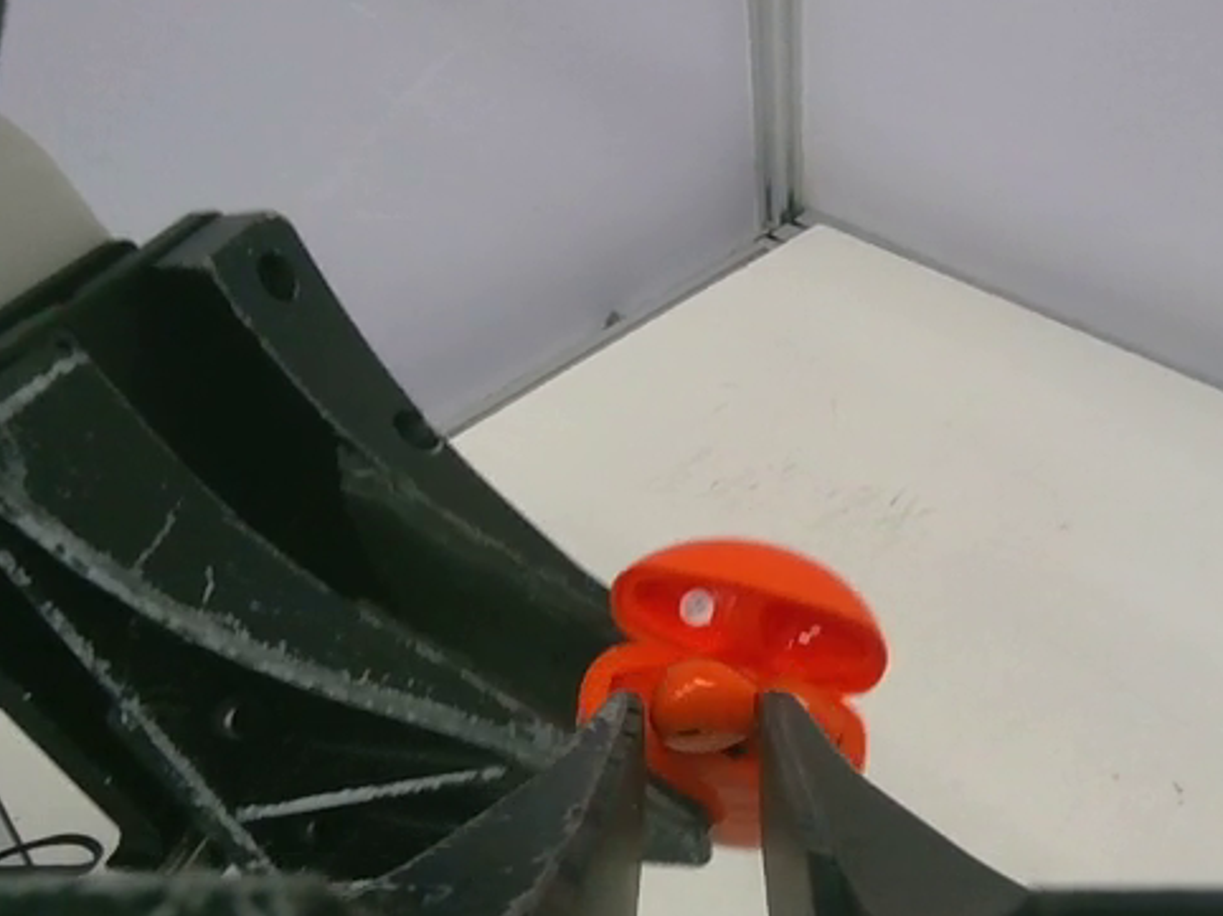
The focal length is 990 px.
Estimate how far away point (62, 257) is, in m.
0.150
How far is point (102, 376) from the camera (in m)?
0.130
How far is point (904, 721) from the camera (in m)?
0.496
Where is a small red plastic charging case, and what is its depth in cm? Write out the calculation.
Pixel: (726, 622)
Edges: (653, 770), (827, 571)
Span in the image = √((827 - 653)² + (770 - 571)²) = 264 px
Actual span ≈ 4.3 cm
Depth = focal length · actual span / span in the image = 990 · 4.3 / 264 = 16.1 cm
